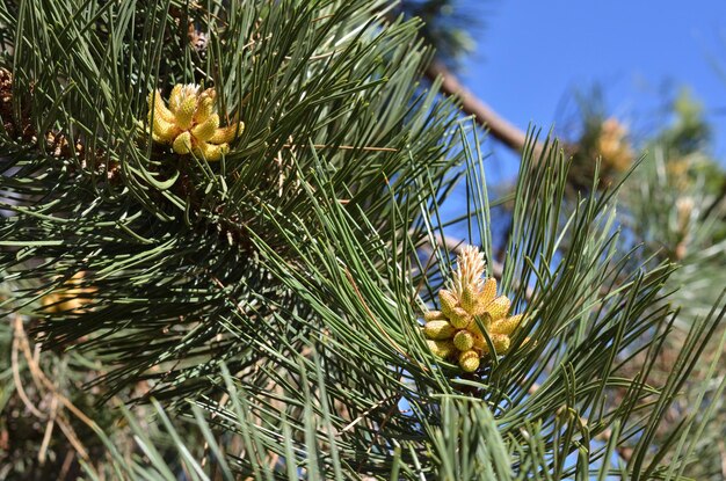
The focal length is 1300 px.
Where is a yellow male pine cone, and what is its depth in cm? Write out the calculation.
Position in the image: (463, 313)
Edges: (465, 371), (477, 248)
Apparent size = √((477 − 465)² + (371 − 248)²) = 124 px
Physical size ≈ 5.3 cm
Distance from the camera = focal length × physical size ÷ apparent size = 1300 × 5.3 ÷ 124 = 55.6 cm
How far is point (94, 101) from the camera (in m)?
0.54
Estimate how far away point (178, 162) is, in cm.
57.8
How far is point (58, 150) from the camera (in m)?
0.56
